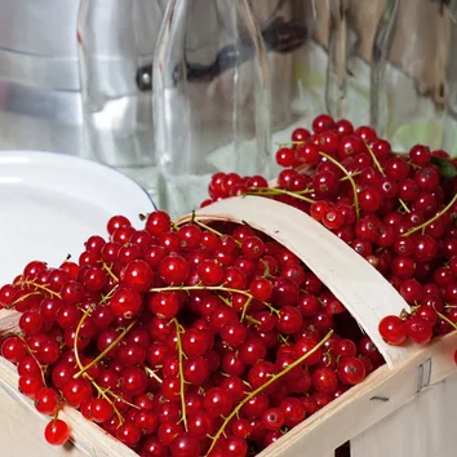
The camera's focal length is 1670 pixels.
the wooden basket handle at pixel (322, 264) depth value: 39 in.
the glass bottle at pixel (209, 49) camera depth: 50 in.
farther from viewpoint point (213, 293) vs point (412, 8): Point (412, 8).
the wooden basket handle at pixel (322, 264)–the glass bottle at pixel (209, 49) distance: 12 in.
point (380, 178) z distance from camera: 42 in.
